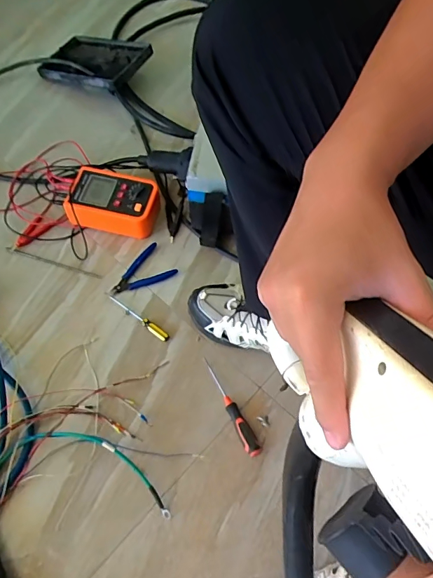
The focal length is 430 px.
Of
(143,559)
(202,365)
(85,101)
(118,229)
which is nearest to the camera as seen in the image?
(143,559)

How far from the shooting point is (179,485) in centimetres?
63.0

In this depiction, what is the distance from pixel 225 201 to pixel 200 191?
0.047m

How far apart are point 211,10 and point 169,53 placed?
78.7 centimetres

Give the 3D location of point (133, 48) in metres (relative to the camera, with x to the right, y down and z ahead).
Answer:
(-0.203, -0.588, 1.048)

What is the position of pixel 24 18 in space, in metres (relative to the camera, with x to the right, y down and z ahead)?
(-0.468, -0.660, 1.049)

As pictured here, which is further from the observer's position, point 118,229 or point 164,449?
point 118,229

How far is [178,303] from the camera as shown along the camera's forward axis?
2.517ft

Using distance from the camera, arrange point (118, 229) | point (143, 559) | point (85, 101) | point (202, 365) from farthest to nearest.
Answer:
point (85, 101) → point (118, 229) → point (202, 365) → point (143, 559)

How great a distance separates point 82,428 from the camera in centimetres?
66.9

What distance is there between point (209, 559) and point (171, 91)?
0.970 meters

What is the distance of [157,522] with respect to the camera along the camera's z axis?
0.612m

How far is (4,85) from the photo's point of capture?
1.014 metres

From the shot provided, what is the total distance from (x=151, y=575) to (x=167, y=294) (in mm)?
425

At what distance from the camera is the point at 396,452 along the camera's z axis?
0.182m

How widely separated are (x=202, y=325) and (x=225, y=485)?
0.244 metres

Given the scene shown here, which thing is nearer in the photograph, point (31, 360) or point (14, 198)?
point (31, 360)

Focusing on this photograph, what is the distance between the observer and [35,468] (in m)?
0.630

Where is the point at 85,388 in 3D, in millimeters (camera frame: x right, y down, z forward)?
(-211, 161, 694)

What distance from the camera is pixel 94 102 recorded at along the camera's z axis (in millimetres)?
1002

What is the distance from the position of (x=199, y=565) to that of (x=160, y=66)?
3.399ft

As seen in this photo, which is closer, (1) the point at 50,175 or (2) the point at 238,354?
(2) the point at 238,354

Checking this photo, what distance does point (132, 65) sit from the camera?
96.5 centimetres
